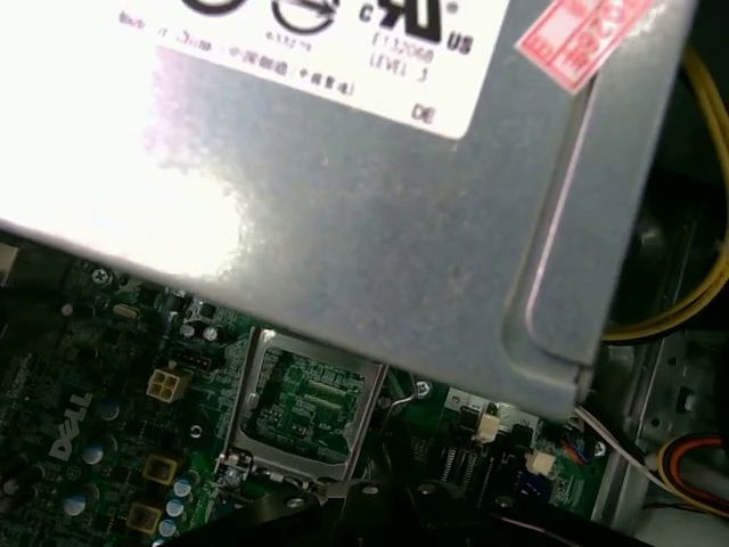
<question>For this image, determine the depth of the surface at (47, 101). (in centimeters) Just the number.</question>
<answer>3.8</answer>
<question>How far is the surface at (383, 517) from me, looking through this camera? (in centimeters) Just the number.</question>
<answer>9.5</answer>
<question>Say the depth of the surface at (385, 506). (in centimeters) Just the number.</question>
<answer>10.1</answer>
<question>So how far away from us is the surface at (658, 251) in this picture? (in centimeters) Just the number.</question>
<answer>19.4</answer>
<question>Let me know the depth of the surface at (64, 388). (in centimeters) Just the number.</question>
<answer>17.2</answer>
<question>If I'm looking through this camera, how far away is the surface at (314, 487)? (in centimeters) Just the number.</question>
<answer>16.7</answer>
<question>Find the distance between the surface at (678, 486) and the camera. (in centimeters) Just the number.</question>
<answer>15.4</answer>
